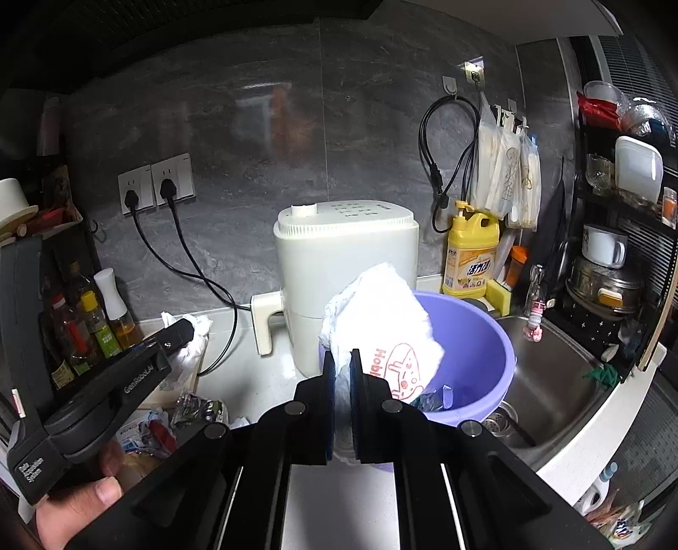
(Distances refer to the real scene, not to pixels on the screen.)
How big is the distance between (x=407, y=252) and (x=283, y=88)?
39.0 cm

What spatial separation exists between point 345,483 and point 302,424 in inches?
10.45

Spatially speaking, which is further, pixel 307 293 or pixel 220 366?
pixel 220 366

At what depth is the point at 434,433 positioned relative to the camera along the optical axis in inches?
2.65

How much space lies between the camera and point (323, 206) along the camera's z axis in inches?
16.60

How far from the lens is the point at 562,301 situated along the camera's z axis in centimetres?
48.1

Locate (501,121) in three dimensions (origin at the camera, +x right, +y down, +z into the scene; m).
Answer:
(0.385, -0.400, 0.430)

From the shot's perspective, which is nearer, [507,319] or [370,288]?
[370,288]

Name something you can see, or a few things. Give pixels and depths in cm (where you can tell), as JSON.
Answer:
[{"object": "cream air fryer", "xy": [345, 271], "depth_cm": 31.3}, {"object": "white plastic bag", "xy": [382, 313], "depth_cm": 14.1}, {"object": "steel sink", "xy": [559, 381]}, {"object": "lilac bucket", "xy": [475, 347], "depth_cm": 27.7}]

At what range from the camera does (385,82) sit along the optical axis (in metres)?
0.408

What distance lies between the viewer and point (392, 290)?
150 millimetres

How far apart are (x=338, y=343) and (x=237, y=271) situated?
449 mm

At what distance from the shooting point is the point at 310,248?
30.0 centimetres

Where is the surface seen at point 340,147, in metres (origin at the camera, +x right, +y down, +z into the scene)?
(0.002, -0.280, 0.458)

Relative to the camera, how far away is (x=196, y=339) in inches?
7.08

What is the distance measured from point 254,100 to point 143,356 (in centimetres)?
48.4

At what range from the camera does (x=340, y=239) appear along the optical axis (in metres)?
0.296

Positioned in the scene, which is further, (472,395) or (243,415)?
(243,415)
